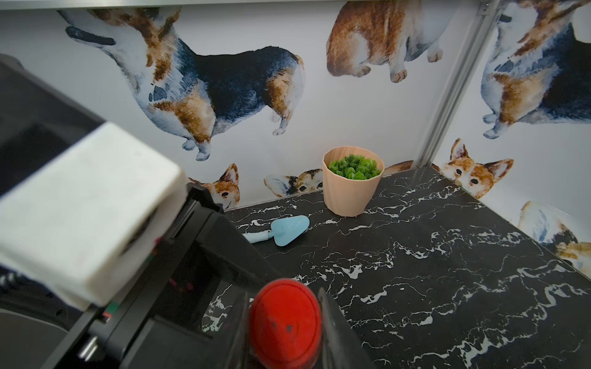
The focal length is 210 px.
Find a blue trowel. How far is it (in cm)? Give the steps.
Pixel: (281, 230)
Edges: (258, 242), (309, 220)
Size in the image = sqrt((309 - 258)^2 + (242 - 220)^2) = 56 px
Real size: about 12.2 cm
Depth = focal length * real size / size in the image = 210 * 12.2 / 56 = 45.8 cm
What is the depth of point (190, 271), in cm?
11.5
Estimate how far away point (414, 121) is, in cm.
59.3
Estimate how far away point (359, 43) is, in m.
0.438
